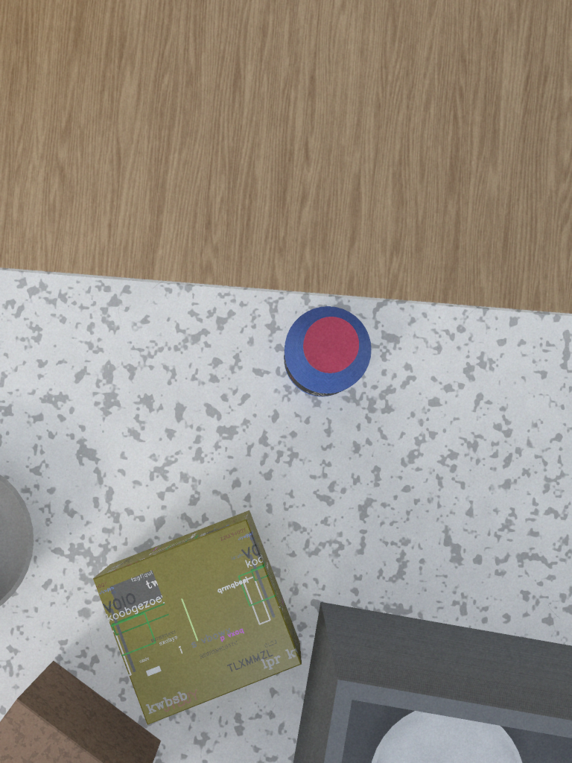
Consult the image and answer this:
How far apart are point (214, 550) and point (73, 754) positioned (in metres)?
0.14

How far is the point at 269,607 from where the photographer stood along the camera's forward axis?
0.51m

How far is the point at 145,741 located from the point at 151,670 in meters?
0.07

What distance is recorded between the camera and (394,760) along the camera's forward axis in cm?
54.9

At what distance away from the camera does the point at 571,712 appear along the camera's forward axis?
1.329 ft

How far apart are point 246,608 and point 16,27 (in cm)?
103.2

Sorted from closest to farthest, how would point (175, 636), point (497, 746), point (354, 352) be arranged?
point (354, 352), point (175, 636), point (497, 746)

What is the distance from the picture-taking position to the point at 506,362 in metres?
0.57

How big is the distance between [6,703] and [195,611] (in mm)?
157

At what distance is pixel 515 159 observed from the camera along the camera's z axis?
4.012ft

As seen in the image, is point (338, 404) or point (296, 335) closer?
point (296, 335)

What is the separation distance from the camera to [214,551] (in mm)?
511

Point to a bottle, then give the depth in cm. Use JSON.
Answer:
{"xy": [326, 351], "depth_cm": 46.0}

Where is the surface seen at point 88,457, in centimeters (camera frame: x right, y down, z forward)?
(-13.2, 5.0, 56.6)

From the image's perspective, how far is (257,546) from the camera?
51.4 cm

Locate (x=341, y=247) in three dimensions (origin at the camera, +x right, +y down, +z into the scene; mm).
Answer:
(79, -192, 1215)

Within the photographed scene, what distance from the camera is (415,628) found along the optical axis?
0.53m

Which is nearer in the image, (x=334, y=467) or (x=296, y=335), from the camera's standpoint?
(x=296, y=335)
